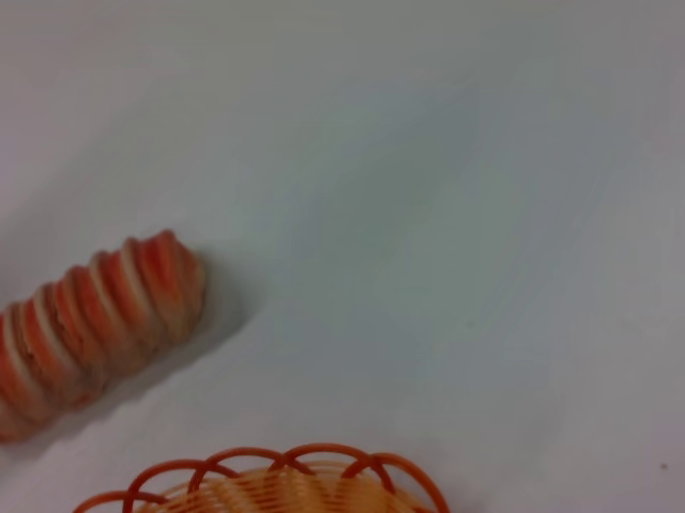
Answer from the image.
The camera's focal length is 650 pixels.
Where along the depth axis is the bread, counting from the camera in meters? Roughly is fine. Answer: 0.31 m
If I'm looking through this camera, how far away is the spot at pixel (668, 422) in meters? Roughly is fine. Answer: 0.26 m
